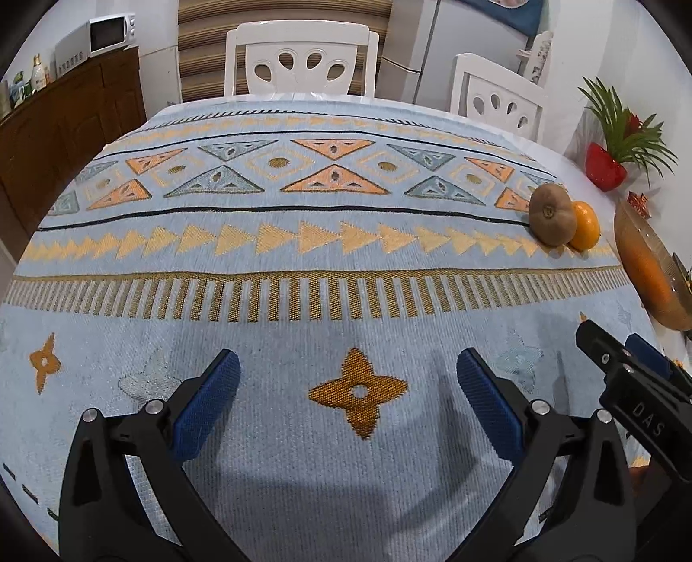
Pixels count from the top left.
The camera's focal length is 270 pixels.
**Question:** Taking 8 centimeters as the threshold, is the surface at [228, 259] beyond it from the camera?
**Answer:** Yes.

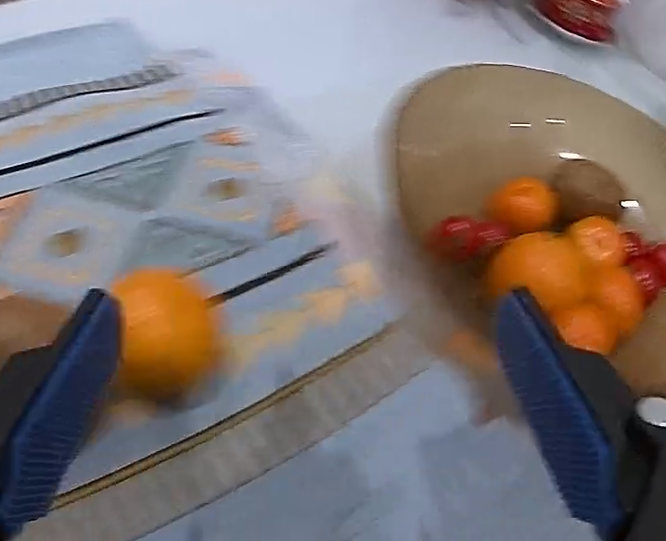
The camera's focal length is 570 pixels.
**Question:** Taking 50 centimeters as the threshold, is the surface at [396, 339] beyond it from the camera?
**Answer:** No.

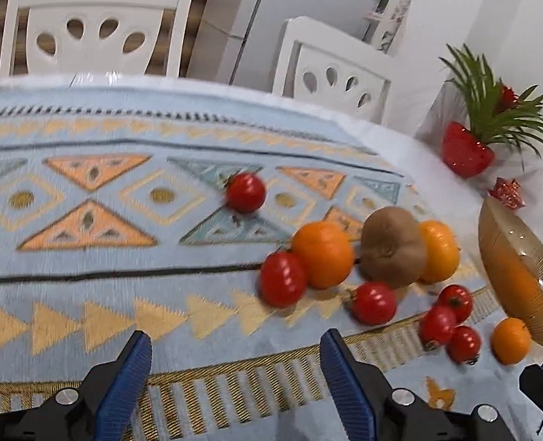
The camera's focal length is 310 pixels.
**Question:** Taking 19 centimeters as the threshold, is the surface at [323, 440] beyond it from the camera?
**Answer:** No.

